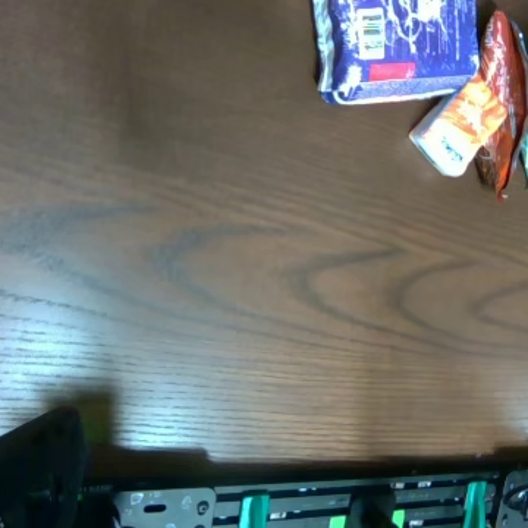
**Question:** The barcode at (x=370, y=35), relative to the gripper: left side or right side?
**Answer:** right

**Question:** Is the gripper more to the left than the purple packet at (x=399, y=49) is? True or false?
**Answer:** true

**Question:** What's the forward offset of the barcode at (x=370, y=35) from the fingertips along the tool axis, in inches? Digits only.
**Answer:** 12.0

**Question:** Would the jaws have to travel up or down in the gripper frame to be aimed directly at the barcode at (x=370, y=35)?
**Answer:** up

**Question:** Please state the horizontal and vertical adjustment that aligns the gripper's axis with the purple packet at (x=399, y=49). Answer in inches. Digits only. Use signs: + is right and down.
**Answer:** (2.6, -2.4)

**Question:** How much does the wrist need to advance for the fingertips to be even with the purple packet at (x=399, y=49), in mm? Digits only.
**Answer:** 312

